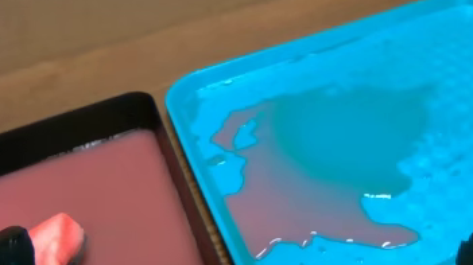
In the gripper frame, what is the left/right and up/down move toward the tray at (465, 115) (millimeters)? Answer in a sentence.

The sideways and vertical offset from the gripper's axis to the tray at (465, 115) is 185 mm to the right and 103 mm down.

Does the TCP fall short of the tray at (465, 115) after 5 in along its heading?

yes

